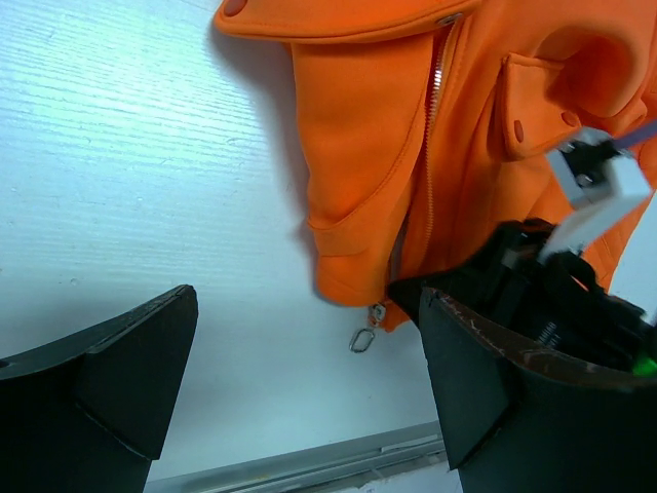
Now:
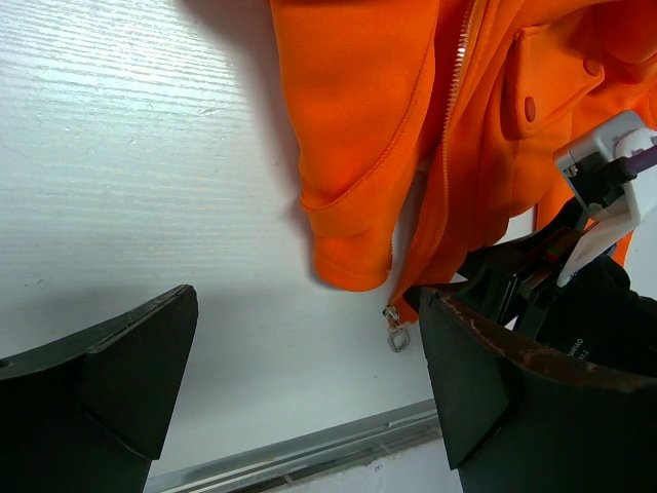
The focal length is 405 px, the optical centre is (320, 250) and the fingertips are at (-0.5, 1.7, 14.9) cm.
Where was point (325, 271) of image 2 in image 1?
[328, 287]
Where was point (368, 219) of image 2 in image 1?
[368, 239]
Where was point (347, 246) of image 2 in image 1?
[349, 263]
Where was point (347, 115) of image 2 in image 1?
[353, 147]
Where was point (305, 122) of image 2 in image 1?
[316, 152]
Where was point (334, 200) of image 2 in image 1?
[338, 221]
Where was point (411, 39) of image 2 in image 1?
[408, 86]
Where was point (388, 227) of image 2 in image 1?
[385, 248]
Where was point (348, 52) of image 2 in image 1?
[355, 95]
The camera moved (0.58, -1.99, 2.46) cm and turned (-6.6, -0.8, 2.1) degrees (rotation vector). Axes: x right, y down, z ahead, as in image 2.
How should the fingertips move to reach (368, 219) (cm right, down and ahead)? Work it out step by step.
Same point in image 1: (368, 239)
Lens distortion: small
With the camera's turn undone = (368, 239) rotated by (6.6, 0.8, -2.1) degrees = (373, 190)
Shift in y = 190 - 219 = -29 px
Pixels from centre = 190 - 250 = -60 px
Depth = (focal length * move down - pixels from centre * move ahead) / shift = (405 * (-1.99) - (-60) * 2.46) / (-29) = (-805.95 - (-147.6)) / (-29) = -658.35 / (-29) = 22.7 cm
Right of the camera = (x - centre x) * depth / focal length = (368 - 320) * 22.7 / 405 = 2.7 cm
Down from the camera = (y - centre y) * depth / focal length = (219 - 250) * 22.7 / 405 = -1.7 cm
Offset = (right, down, depth) - fingertips = (2.7, -1.7, 22.7) - (-0.5, 1.7, 14.9) = (3.2, -3.4, 7.8) cm
Would the fingertips close on that exact spot? no
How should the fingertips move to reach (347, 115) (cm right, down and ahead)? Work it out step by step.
Same point in image 1: (353, 147)
Lens distortion: small
With the camera's turn undone = (353, 147) rotated by (6.6, 0.8, -2.1) degrees = (355, 94)
Shift in y = 94 - 115 = -21 px
Pixels from centre = 94 - 250 = -156 px
Depth = (focal length * move down - pixels from centre * move ahead) / shift = (405 * (-1.99) - (-156) * 2.46) / (-21) = (-805.95 - (-383.76)) / (-21) = -422.19 / (-21) = 20.1 cm
Right of the camera = (x - centre x) * depth / focal length = (347 - 320) * 20.1 / 405 = 1.3 cm
Down from the camera = (y - centre y) * depth / focal length = (115 - 250) * 20.1 / 405 = -6.7 cm
Offset = (right, down, depth) - fingertips = (1.3, -6.7, 20.1) - (-0.5, 1.7, 14.9) = (1.8, -8.4, 5.2) cm
Would the fingertips close on that exact spot? no
